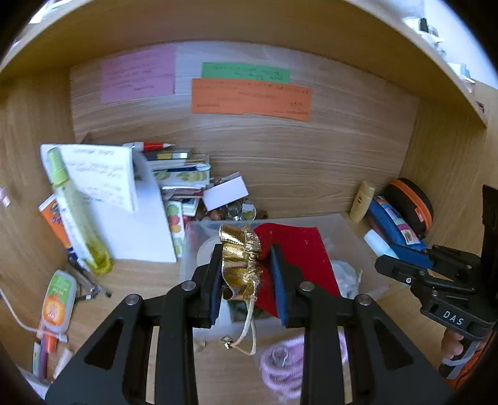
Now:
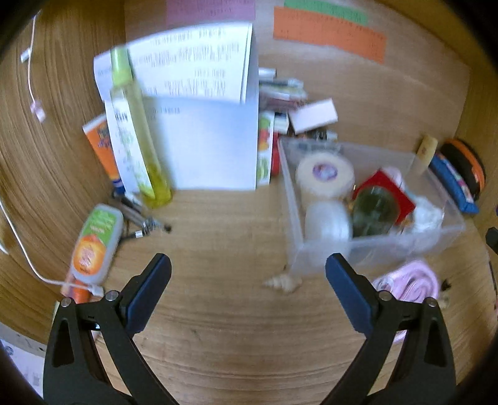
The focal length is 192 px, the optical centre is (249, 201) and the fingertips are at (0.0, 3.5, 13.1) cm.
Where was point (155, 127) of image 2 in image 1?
[91, 211]
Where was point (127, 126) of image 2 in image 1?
[68, 217]
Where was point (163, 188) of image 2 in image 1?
[103, 260]
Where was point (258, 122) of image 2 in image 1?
[166, 210]
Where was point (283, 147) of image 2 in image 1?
[191, 230]
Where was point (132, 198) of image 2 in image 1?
[82, 264]
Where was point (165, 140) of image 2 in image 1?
[100, 222]
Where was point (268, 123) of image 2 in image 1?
[176, 209]
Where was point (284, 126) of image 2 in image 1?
[192, 211]
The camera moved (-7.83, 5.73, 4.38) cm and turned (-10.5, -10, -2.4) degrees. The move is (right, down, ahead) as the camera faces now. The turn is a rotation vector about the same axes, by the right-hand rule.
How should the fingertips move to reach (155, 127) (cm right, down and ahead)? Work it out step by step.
In image 1: (91, 211)
Lens distortion: too large to triangulate
Estimated depth: about 21.4 cm
Right of the camera: about -12.1 cm
Down from the camera: about -9.6 cm
From the fingertips = (right, down, depth) - fingertips = (-12.1, -9.6, 21.4) - (0.0, 3.5, 13.1) = (-12.1, -13.1, 8.3) cm
Between the fingers? no
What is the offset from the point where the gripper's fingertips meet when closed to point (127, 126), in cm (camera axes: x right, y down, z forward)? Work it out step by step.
In image 1: (68, 217)
Lens distortion: too large to triangulate
Estimated depth: about 16.5 cm
Right of the camera: about -13.1 cm
Down from the camera: about -8.1 cm
From the fingertips = (right, down, depth) - fingertips = (-13.1, -8.1, 16.5) - (0.0, 3.5, 13.1) = (-13.1, -11.6, 3.4) cm
Between the fingers? no
